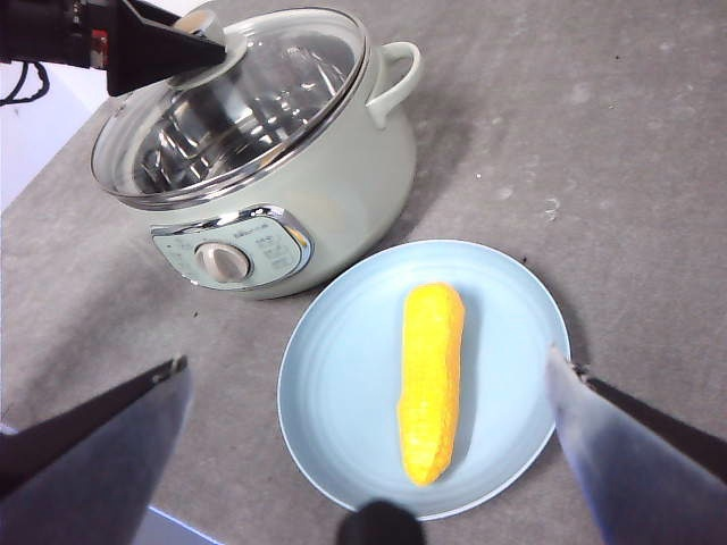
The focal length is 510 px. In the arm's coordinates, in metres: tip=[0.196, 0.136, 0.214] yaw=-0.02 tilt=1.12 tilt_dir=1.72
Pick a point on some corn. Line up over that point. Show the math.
Corn: pixel (431, 380)
Where the gripper would land: below the image
Gap right in the image ≈ -0.019 m
Gap up in the image ≈ 0.089 m
Image right, in the arm's axes = (cos(yaw), sin(yaw)) = (cos(-0.02), sin(-0.02)) = (1.000, -0.020)
Image up, in the arm's axes = (-sin(yaw), cos(yaw)) = (0.020, 1.000)
Move = gap right × image right + gap up × image up = -0.019 × (1.000, -0.020) + 0.089 × (0.020, 1.000) = (-0.017, 0.089) m
Goal = tip + move = (0.196, 0.136) + (-0.017, 0.089) = (0.179, 0.225) m
Distance to move = √((-0.017)² + 0.089²) = 0.091 m
Lined up already (within 0.02 m)? 0.091 ≥ 0.02, so no
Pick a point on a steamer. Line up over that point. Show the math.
Steamer: pixel (308, 193)
Where the gripper would land: below the image
Gap right in the image ≈ -0.080 m
Gap up in the image ≈ 0.206 m
Image right, in the arm's axes = (cos(yaw), sin(yaw)) = (cos(-0.02), sin(-0.02)) = (1.000, -0.020)
Image up, in the arm's axes = (-sin(yaw), cos(yaw)) = (0.020, 1.000)
Move = gap right × image right + gap up × image up = -0.080 × (1.000, -0.020) + 0.206 × (0.020, 1.000) = (-0.076, 0.208) m
Goal = tip + move = (0.196, 0.136) + (-0.076, 0.208) = (0.120, 0.344) m
Distance to move = √((-0.076)² + 0.208²) = 0.221 m
Lined up already (within 0.02 m)? 0.221 ≥ 0.02, so no
